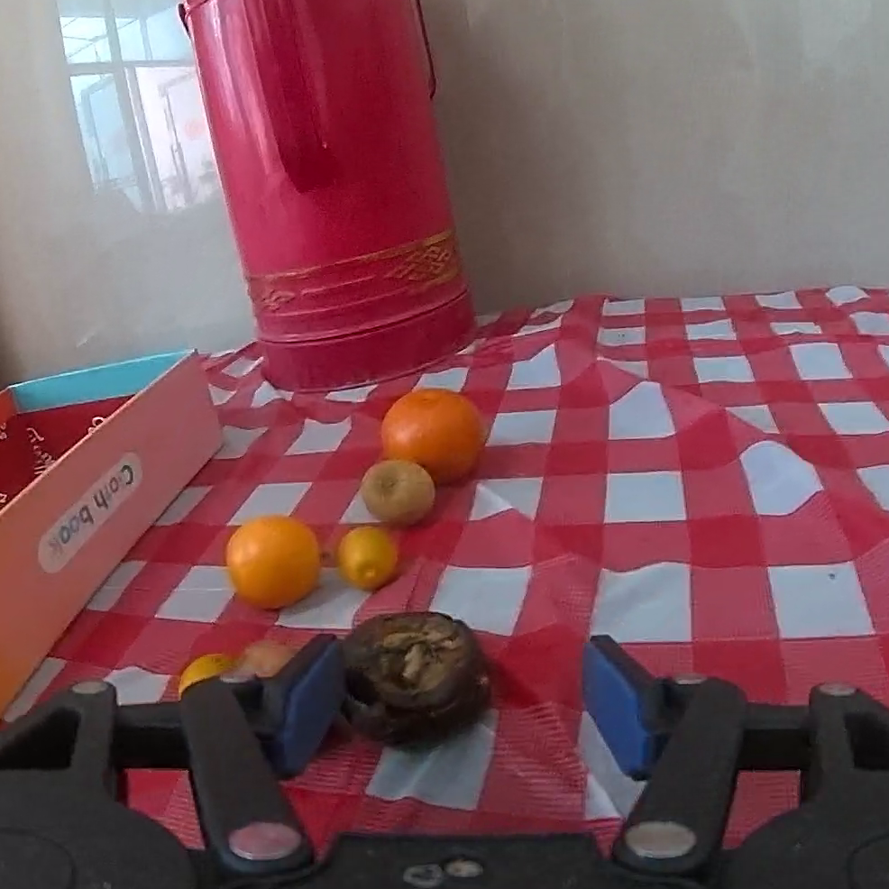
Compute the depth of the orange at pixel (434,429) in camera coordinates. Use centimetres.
~26 cm.
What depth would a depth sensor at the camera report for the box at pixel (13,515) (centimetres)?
~20 cm.
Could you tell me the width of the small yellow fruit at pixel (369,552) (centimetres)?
~2 cm.
